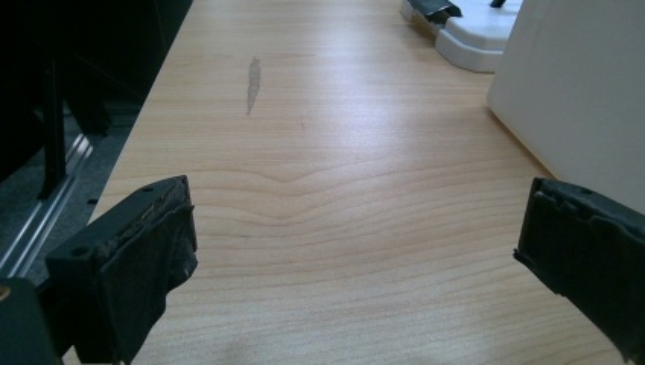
[request] Let me know the depth of point (397, 95).
[reply] 9.9 in
[request] Please tell me the depth of point (364, 96) as seen from the camera.
[reply] 9.7 in
[request] Which sits further from the lens, point (524, 126) or point (346, 84)?
[reply] point (346, 84)
[request] Is point (356, 345) or point (152, 55) the nearer one?
[reply] point (356, 345)
[request] Guess how far point (157, 20) is from the lens.
[reply] 32.9 in
[request] What's the 3D distance point (152, 55) to point (356, 345)?
[reply] 38.7 in
